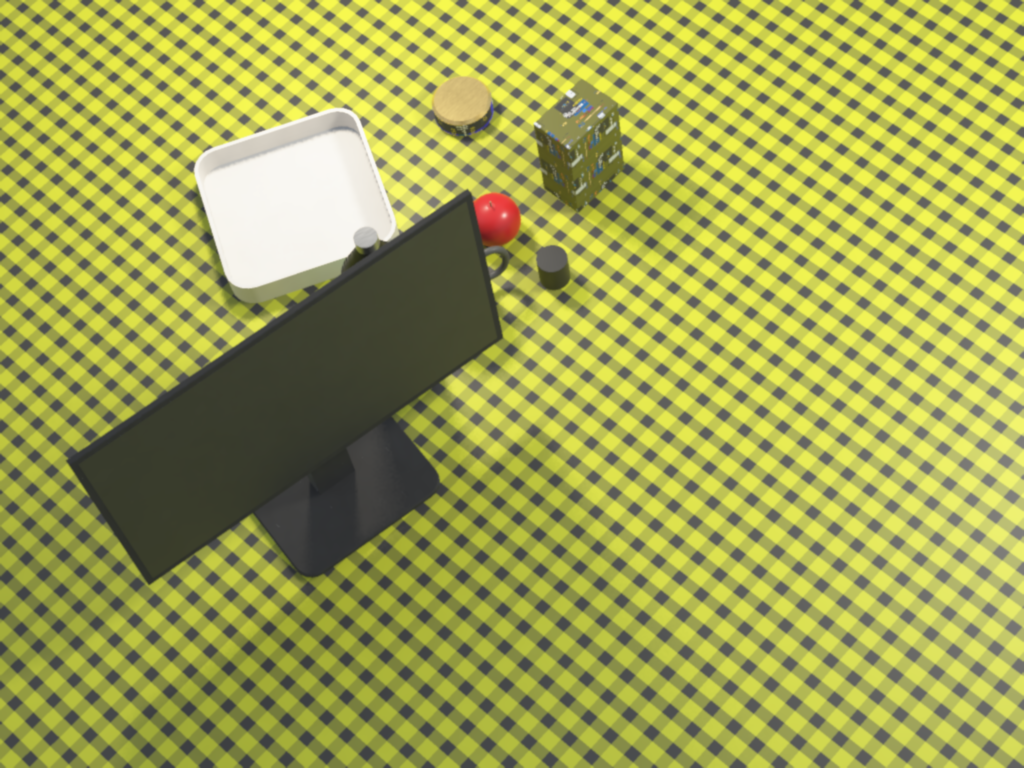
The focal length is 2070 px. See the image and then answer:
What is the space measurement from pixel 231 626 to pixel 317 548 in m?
0.145

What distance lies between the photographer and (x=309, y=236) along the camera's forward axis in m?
2.866

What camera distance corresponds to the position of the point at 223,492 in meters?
2.489

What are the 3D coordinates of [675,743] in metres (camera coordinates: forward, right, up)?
(2.470, 0.195, -0.428)

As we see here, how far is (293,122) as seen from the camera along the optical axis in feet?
9.569

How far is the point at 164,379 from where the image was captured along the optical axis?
2.785 metres

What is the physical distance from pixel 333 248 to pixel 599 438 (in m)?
0.476

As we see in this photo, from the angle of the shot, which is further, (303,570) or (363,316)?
(303,570)

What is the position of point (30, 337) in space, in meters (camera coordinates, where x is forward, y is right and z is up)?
(2.839, -0.660, 0.064)

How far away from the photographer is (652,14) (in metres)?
2.990

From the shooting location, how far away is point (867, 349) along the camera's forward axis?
2694 millimetres

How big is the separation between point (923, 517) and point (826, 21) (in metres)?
0.782

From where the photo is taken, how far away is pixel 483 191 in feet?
9.433

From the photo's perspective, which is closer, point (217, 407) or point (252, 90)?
point (217, 407)

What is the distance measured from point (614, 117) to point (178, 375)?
67.8 centimetres

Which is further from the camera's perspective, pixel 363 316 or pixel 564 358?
pixel 564 358

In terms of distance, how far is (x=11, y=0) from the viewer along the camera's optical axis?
10.272 ft

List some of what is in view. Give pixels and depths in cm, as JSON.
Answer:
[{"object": "box", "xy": [579, 145], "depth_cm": 272.3}, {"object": "tray", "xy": [292, 203], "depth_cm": 289.6}]
